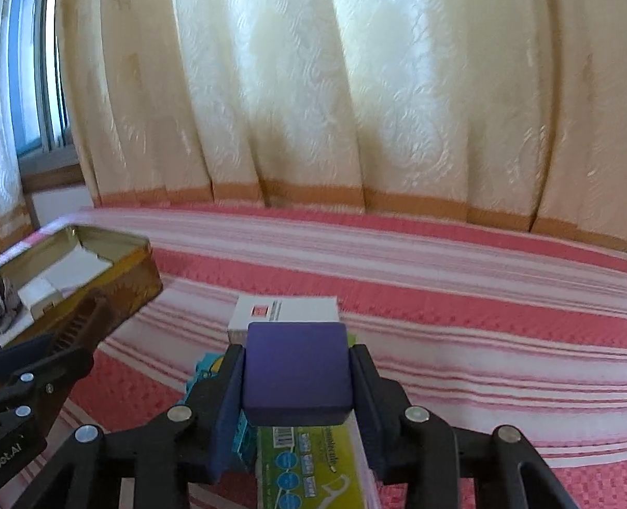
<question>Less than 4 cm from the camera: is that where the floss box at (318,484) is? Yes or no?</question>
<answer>No.</answer>
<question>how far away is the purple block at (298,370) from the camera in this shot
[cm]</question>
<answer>~10 cm.</answer>
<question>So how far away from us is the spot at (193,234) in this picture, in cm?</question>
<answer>~41 cm.</answer>
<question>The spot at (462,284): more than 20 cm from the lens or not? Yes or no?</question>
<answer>Yes.</answer>
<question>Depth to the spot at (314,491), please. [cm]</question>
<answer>~11 cm.</answer>
